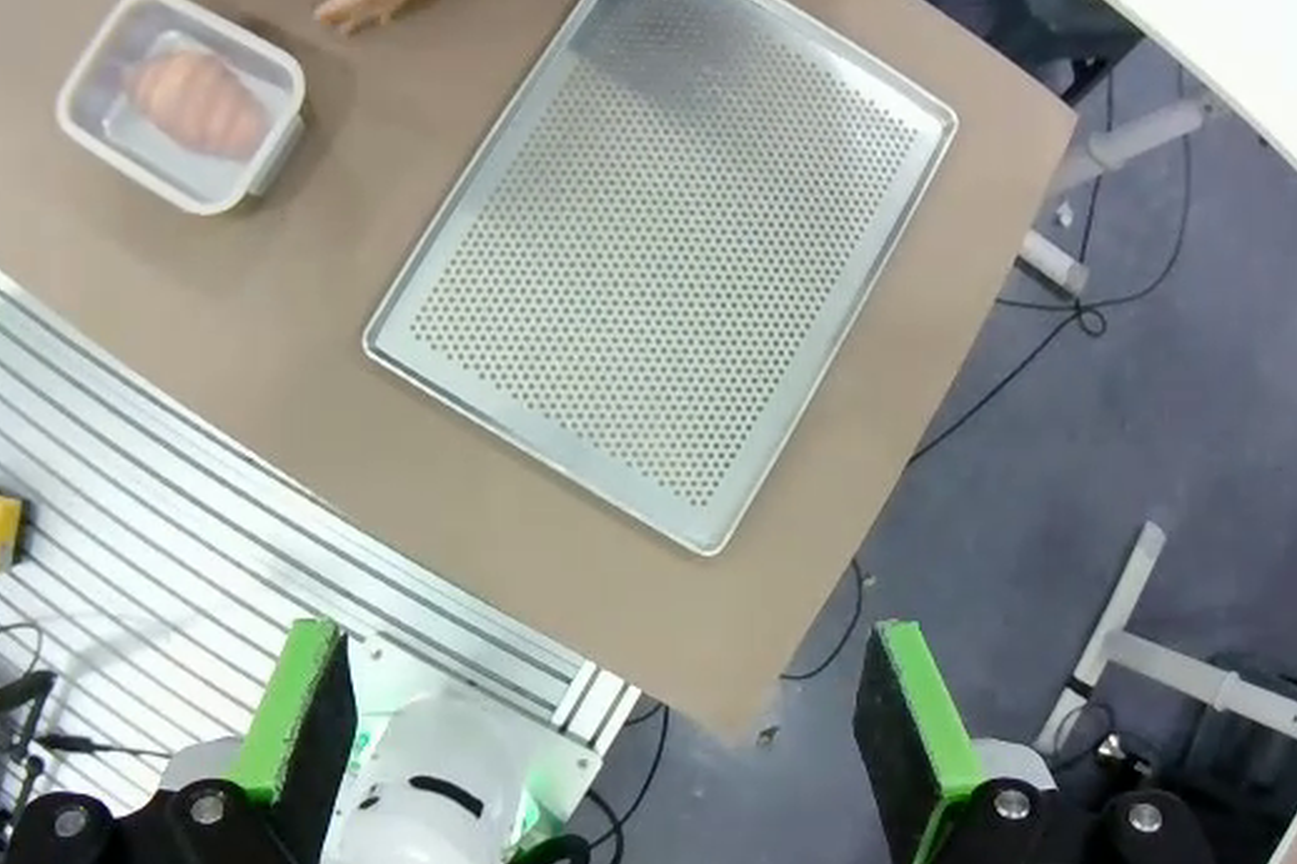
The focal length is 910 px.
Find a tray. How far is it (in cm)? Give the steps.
Position in the image: (664, 234)
Opposite edges: (492, 128), (843, 341)
Span in the image = √((843 − 492)² + (341 − 128)²) = 411 px
True span ≈ 31.1 cm
Distance from the camera = focal length × true span / span in the image = 910 × 31.1 / 411 = 68.9 cm
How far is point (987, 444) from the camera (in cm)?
159.3
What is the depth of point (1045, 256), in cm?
155.6
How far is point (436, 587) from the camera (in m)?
0.788
